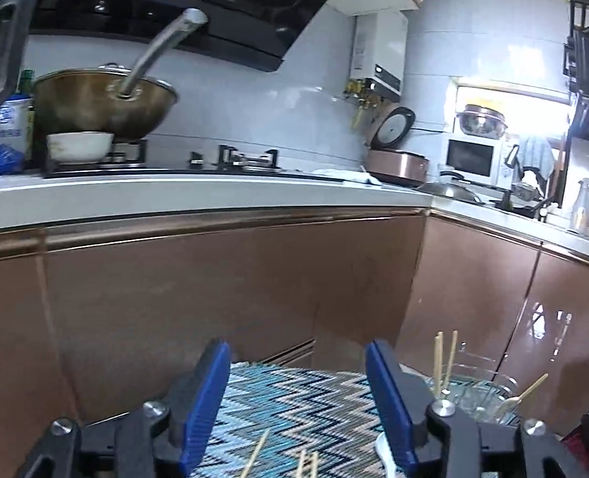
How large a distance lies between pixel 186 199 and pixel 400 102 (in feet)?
5.44

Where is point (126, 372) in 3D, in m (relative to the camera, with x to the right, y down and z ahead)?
(-0.265, 0.204, 0.427)

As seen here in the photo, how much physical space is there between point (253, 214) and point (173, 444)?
488mm

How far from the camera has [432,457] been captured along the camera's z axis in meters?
0.06

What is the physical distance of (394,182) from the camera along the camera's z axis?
5.023 feet

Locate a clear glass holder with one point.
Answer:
(477, 391)

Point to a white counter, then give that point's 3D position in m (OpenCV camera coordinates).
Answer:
[144,196], at (-0.195, -0.058, 0.389)

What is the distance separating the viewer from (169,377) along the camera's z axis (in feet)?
1.62

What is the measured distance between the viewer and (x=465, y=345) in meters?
1.06

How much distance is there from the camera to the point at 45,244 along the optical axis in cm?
30.6

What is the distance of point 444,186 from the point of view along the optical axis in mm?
1173

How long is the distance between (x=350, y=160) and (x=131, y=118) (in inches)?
50.97

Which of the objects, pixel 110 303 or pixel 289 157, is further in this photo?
pixel 289 157

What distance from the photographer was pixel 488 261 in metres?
1.00

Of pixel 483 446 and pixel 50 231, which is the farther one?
pixel 50 231

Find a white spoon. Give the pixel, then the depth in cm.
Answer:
(389, 475), 34.3 cm

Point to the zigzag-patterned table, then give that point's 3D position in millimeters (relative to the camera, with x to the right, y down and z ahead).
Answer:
(335,422), at (66, 292, 456)

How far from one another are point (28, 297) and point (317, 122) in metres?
1.35

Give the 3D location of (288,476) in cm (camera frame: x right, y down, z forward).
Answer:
(-1.0, 31.2, 34.5)

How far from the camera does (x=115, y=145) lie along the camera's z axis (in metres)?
0.59

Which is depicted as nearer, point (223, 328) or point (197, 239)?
point (197, 239)
